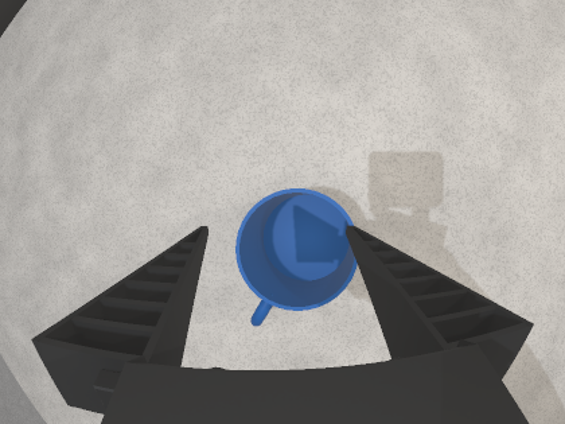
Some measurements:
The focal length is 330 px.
- Can you tell me how I should move the hand, sideways, vertically and forward or back, to get to the mug?
- 28 mm to the right, 91 mm down, 136 mm forward
- Can you tell me how I should move the hand, sideways, vertically and forward or back, to get to the point at [505, 273]?
- 244 mm to the right, 102 mm down, 80 mm forward
- Can you tell me how I should move the hand, sideways, vertically and forward or back, to get to the point at [163, 109]?
- 116 mm to the left, 34 mm up, 227 mm forward
- To get my fingers lined up with the point at [479, 195], which way and how far do I move sideways?
- 210 mm to the right
